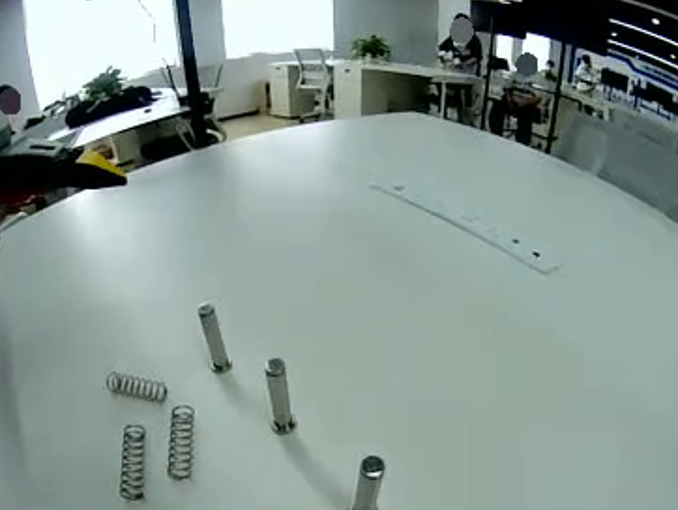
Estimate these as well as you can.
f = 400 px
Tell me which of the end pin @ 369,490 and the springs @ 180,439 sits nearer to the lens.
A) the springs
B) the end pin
B)
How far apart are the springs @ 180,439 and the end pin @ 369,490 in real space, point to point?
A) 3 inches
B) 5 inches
B)
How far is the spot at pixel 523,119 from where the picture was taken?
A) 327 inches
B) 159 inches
B)
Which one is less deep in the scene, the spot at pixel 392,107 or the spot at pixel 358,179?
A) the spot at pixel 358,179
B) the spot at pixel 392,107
A)
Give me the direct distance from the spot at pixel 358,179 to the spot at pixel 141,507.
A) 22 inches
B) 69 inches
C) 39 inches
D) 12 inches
A)
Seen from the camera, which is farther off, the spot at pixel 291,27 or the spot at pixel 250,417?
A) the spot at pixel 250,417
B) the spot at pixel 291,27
B)
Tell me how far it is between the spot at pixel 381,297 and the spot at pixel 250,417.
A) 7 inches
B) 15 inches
A)
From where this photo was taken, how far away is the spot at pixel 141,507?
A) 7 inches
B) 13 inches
A)
